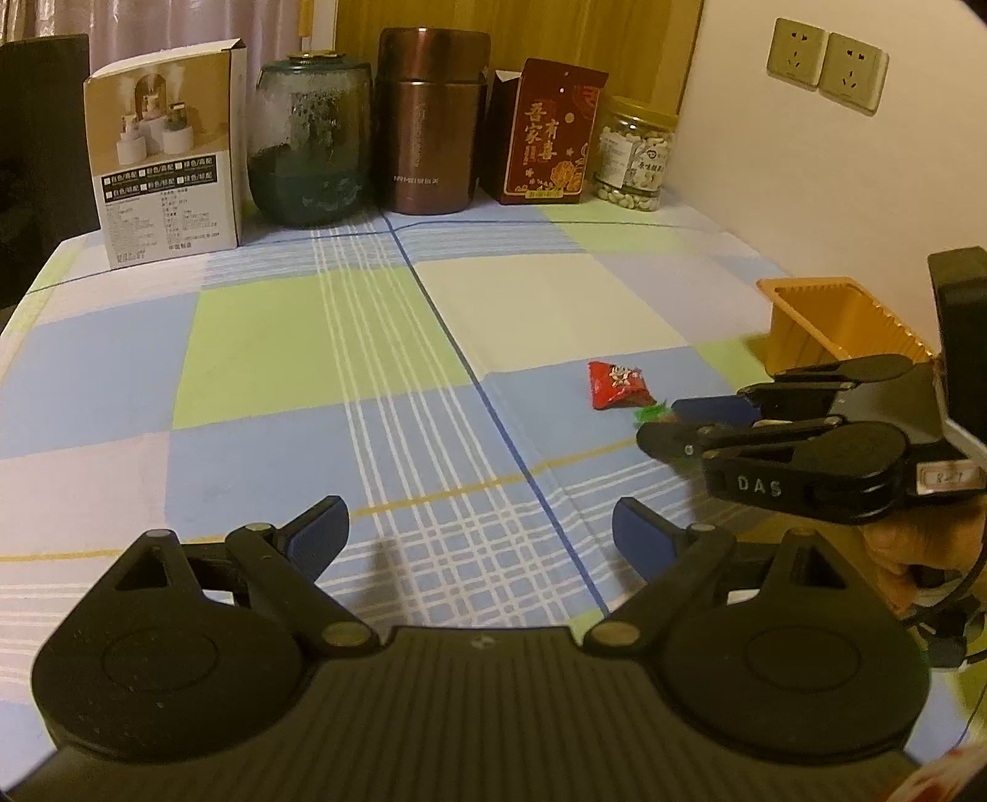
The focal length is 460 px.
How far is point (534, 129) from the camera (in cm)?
42.4
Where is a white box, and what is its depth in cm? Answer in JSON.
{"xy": [166, 112], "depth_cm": 24.7}
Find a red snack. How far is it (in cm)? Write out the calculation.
Location: (615, 385)
Edge pixels: (620, 366), (623, 406)
Size in pixels = sqrt((623 - 620)**2 + (406 - 366)**2) = 40 px
Real size ~ 2.4 cm
Distance = focal length * real size / size in pixels = 460 * 2.4 / 40 = 27.6 cm
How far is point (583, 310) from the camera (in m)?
0.34
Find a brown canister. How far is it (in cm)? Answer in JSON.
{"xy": [430, 90], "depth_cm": 35.9}
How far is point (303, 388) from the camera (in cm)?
24.5
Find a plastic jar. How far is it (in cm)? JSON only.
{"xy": [635, 134], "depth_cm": 47.6}
